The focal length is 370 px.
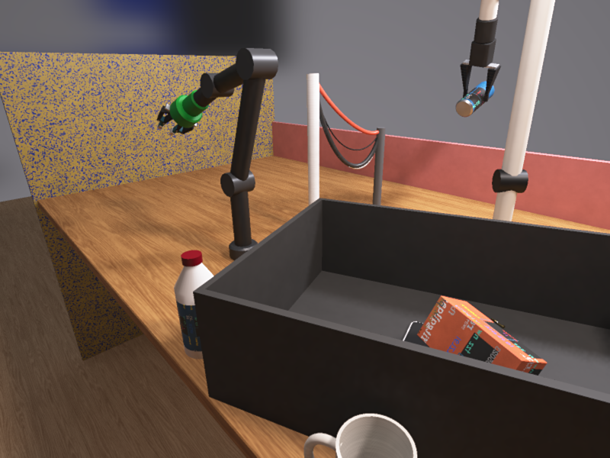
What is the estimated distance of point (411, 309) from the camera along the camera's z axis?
2.286 feet

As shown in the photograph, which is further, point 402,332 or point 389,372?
point 402,332

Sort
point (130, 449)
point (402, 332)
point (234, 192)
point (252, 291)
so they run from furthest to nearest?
point (130, 449)
point (234, 192)
point (402, 332)
point (252, 291)

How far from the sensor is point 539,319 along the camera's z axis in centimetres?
66.3

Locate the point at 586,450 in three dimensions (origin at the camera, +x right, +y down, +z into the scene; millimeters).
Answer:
(237, 187, 315)

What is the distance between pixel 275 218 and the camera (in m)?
1.156

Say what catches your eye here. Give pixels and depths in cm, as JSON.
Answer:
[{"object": "can", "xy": [473, 100], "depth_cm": 105.5}]

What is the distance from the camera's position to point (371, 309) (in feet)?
2.293

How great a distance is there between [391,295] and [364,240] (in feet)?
0.399

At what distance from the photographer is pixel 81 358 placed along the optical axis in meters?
1.654

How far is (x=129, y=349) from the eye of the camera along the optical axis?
1709 mm

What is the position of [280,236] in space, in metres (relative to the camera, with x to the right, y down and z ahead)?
(-0.041, 0.012, 0.624)

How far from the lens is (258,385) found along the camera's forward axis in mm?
465

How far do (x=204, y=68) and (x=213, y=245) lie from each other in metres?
1.040

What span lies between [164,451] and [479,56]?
5.054 ft

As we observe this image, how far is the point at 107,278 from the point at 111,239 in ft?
0.772

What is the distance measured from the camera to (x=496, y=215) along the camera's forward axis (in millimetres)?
865

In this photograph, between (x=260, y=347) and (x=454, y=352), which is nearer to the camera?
(x=260, y=347)
